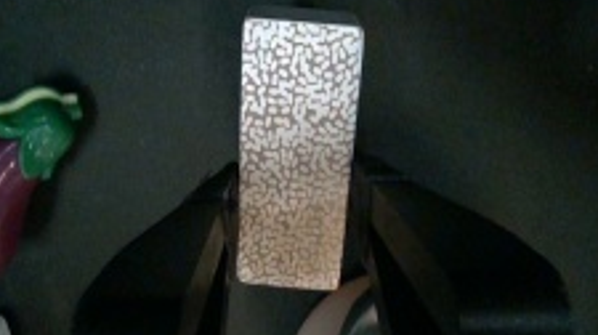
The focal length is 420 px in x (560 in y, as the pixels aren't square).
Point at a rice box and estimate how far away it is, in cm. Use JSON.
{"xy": [301, 147], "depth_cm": 13.3}
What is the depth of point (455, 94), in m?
0.181
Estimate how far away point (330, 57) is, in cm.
12.5
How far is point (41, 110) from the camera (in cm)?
18.8
